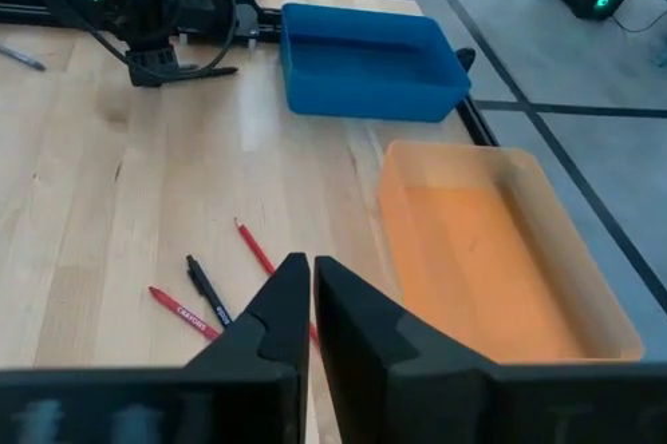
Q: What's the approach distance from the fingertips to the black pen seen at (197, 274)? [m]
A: About 0.277 metres along the axis.
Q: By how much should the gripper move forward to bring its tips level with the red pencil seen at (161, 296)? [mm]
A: Around 256 millimetres forward.
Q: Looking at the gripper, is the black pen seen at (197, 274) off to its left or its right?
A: Left, no doubt.
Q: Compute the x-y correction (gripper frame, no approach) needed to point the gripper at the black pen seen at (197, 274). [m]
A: You'd move 0.088 metres left and 0.163 metres down.
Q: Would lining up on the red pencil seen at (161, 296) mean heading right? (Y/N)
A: N.
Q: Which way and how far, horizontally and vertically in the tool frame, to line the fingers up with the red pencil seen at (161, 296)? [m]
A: You'd move 0.119 metres left and 0.174 metres down.
